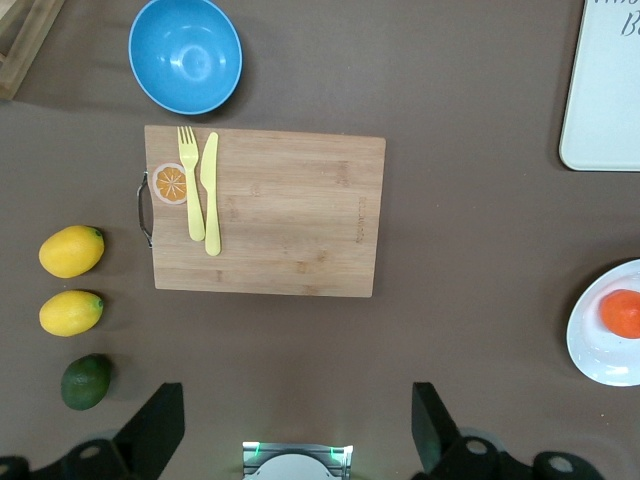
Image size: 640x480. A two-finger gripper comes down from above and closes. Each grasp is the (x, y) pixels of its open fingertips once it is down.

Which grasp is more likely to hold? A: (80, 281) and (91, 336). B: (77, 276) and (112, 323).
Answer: A

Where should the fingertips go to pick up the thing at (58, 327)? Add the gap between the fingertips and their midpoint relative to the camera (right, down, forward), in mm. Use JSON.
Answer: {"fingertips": [[54, 287], [96, 331]], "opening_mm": 88, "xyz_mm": [-371, 99, 576]}

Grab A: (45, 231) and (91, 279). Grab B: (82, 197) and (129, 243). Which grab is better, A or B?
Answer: A

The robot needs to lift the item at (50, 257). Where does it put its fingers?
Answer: [[54, 226], [97, 272]]

